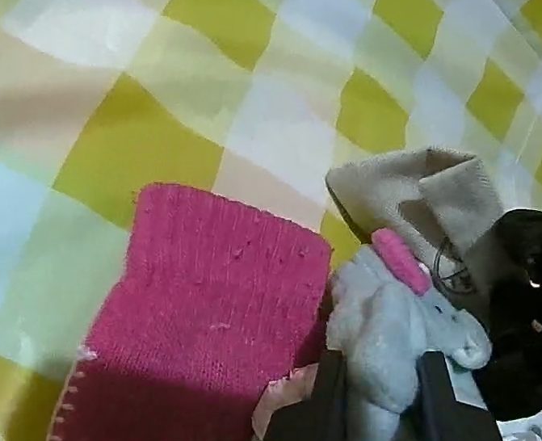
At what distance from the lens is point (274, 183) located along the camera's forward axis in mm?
219

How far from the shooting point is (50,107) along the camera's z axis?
161 millimetres

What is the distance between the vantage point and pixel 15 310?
0.133m

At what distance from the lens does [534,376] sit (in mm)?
154

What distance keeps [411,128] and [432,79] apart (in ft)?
0.189

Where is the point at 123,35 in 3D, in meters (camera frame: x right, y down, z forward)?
(-0.065, -0.076, 0.193)

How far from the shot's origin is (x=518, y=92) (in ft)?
1.279

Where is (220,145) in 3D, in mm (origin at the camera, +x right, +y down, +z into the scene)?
(-22, -31, 207)

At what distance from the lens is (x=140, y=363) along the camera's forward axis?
14.4cm

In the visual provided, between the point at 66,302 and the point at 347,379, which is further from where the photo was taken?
the point at 66,302

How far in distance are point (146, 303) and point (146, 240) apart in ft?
0.066

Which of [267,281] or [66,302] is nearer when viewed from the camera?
[66,302]

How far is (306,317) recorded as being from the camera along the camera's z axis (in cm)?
17.7

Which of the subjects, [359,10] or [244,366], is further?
[359,10]

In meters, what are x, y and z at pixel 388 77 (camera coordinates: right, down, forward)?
(0.075, -0.094, 0.312)

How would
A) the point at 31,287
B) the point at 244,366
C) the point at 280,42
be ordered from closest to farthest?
the point at 31,287 → the point at 244,366 → the point at 280,42

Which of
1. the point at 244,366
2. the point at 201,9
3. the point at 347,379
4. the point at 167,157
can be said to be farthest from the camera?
the point at 201,9

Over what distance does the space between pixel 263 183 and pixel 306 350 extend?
0.249 ft

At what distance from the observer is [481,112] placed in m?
0.371

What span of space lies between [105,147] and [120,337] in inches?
2.64

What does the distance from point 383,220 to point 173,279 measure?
3.71 inches

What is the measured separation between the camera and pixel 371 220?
8.46 inches

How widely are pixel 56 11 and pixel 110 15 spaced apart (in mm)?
25
